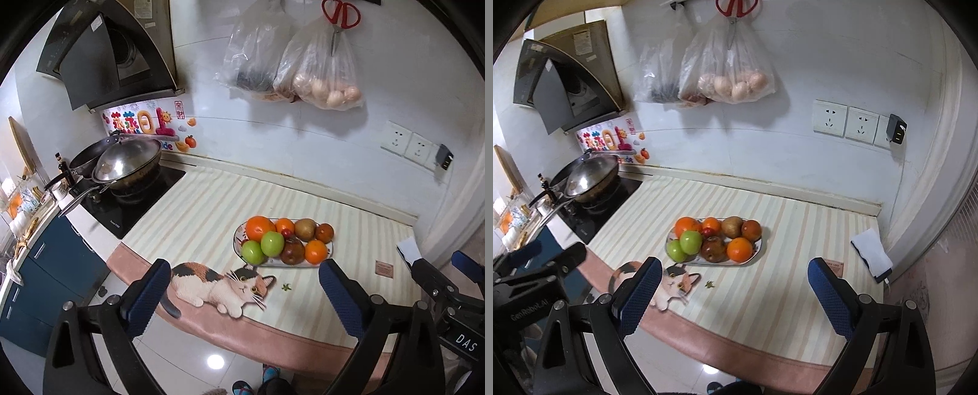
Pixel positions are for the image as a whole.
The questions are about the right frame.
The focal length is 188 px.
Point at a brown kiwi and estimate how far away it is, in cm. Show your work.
Pixel: (732, 226)
Endpoints: (729, 237), (733, 216)
Apparent size = √((733 - 729)² + (237 - 216)²) = 21 px
Physical size ≈ 5.9 cm
Depth = focal length × physical size / apparent size = 188 × 5.9 / 21 = 52.8 cm
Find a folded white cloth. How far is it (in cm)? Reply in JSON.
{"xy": [872, 252], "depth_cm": 41.4}
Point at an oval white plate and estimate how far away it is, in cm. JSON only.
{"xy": [759, 246], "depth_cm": 48.0}
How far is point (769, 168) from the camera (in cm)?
60.0
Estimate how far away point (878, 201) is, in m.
0.495
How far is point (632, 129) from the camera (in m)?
0.704
